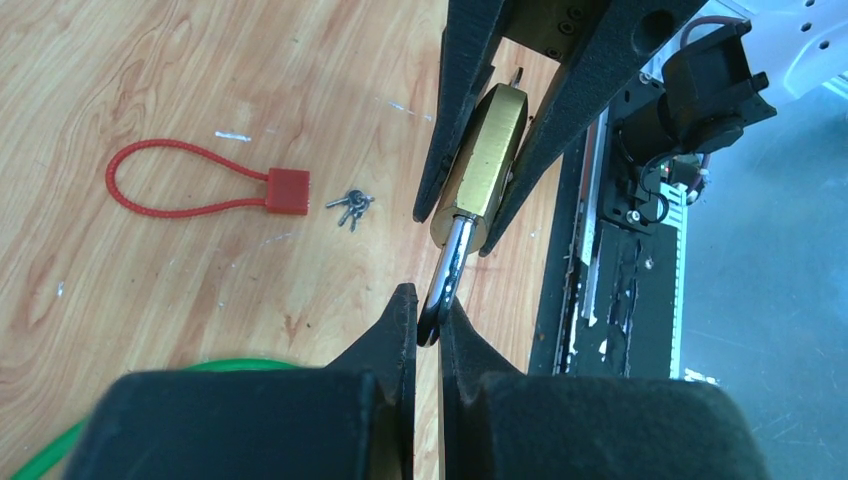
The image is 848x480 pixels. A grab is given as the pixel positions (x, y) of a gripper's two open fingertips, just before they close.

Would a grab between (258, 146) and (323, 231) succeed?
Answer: Yes

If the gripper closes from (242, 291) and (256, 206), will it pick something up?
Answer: No

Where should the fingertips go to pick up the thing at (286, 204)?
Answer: [[263, 225], [275, 160]]

